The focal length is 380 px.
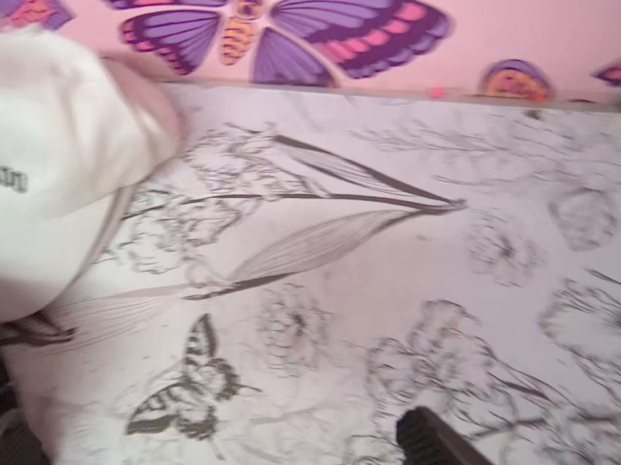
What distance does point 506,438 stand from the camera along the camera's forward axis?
28.1 cm

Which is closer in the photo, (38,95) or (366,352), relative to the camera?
(38,95)

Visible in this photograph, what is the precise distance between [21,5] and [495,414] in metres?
0.562

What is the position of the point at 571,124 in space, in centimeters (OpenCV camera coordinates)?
(23.6, -9.7, 43.2)

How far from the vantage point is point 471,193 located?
0.376m

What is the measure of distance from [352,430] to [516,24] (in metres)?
0.370

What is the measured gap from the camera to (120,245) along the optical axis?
0.995 ft

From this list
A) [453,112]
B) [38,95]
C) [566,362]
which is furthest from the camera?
[453,112]

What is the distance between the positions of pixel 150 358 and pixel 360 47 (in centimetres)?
35.0

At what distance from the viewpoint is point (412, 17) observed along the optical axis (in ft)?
1.306

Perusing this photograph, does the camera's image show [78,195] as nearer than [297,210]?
Yes

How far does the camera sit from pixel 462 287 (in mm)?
330

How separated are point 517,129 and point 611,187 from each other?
83 mm

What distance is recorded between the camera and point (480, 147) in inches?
15.96

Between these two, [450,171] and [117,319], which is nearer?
[117,319]

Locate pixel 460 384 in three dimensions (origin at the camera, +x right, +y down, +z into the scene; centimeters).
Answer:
(9.3, 9.4, 29.3)

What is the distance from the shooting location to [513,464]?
0.275 m

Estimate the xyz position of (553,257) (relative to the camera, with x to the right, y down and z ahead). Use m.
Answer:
(0.179, 0.016, 0.354)

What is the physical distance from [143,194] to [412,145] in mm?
259

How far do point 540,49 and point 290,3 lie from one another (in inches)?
9.62

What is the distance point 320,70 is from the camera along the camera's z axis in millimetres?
438

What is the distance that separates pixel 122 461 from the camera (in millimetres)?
231

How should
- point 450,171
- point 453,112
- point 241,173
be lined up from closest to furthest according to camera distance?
point 241,173 → point 450,171 → point 453,112
